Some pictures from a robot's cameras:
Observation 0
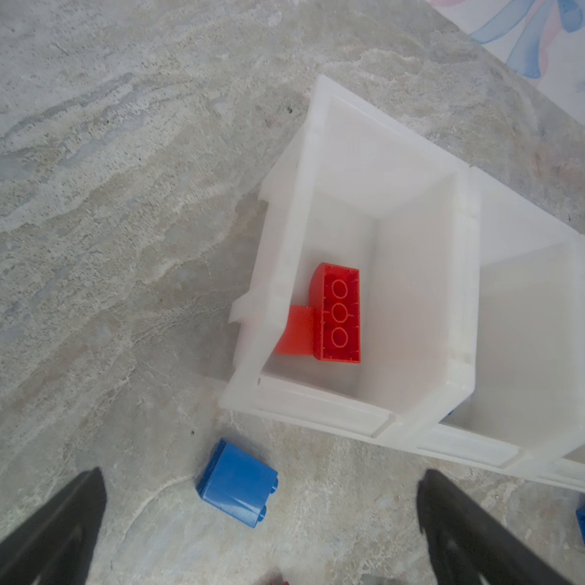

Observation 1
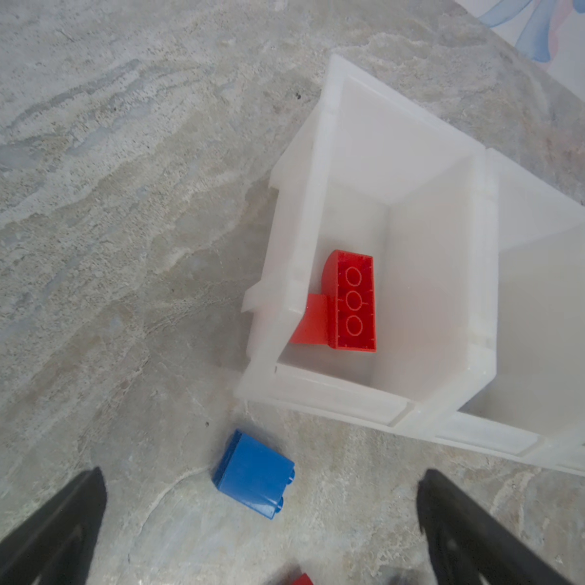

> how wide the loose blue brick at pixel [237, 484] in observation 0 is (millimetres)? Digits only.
40
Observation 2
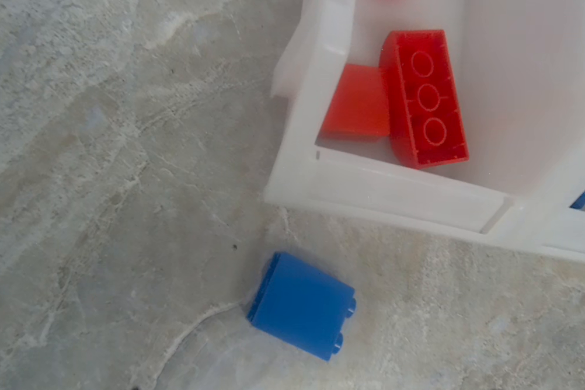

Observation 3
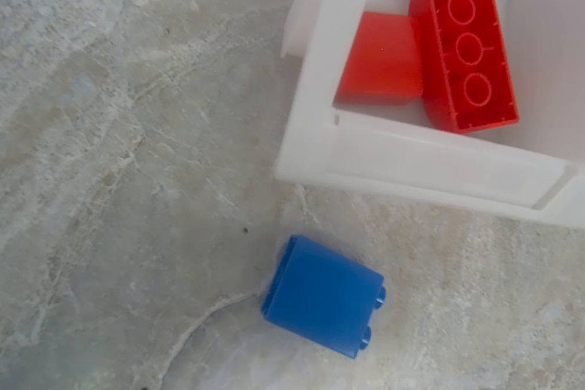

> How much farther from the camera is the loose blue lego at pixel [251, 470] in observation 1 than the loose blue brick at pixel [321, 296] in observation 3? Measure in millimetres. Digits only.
41
